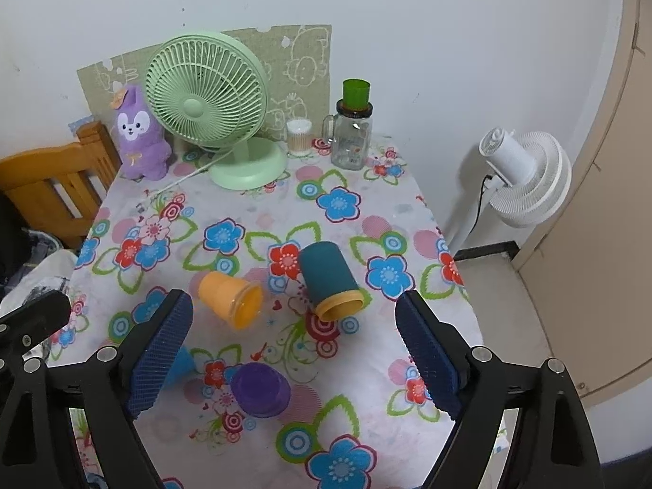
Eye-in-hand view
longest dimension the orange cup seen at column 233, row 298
around 0.090 m
